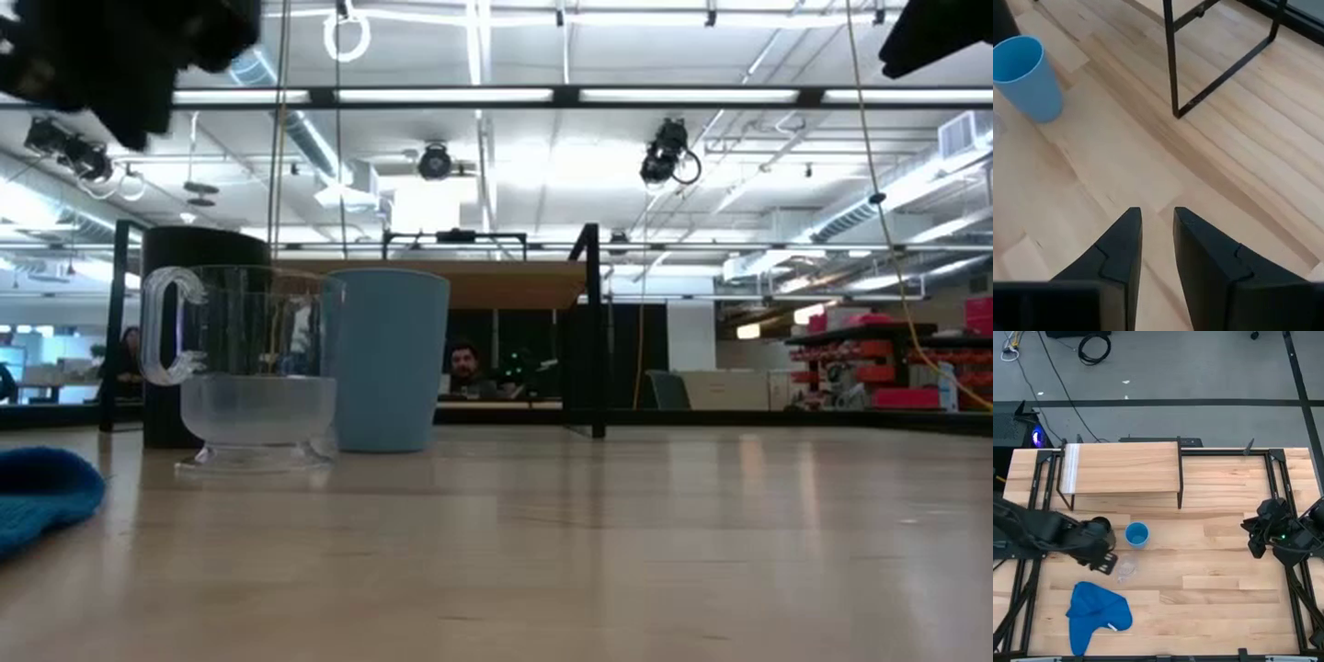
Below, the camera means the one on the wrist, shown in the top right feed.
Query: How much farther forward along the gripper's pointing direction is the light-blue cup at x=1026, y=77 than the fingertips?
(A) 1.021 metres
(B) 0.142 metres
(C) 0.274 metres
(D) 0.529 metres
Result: (C) 0.274 metres
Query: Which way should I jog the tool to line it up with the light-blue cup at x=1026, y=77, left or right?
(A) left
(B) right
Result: (A) left
